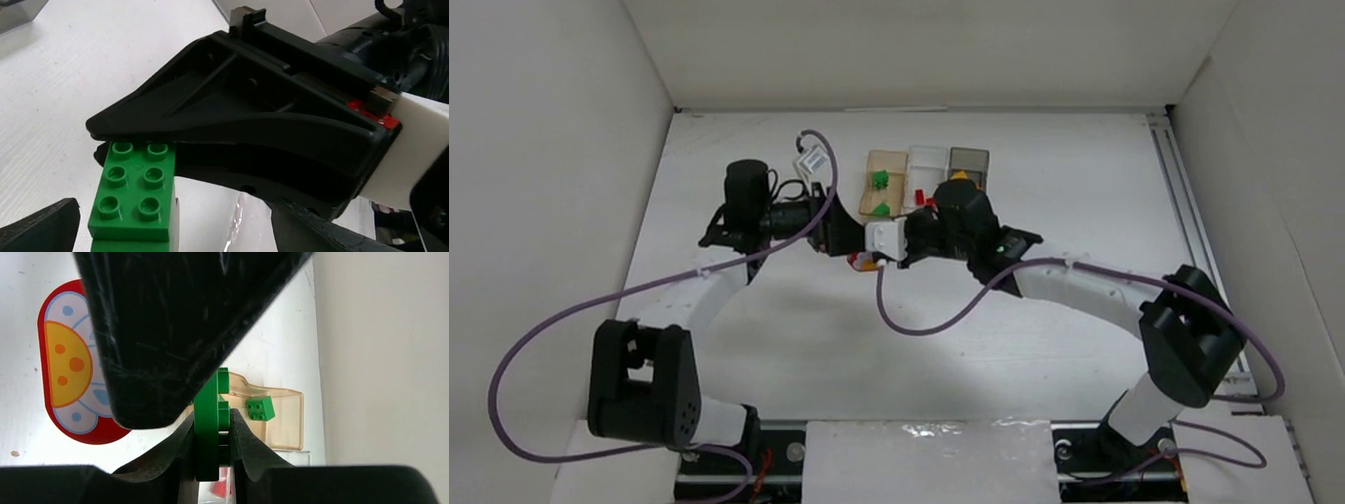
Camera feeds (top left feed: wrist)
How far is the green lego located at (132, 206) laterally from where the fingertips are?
Left 1.5 cm.
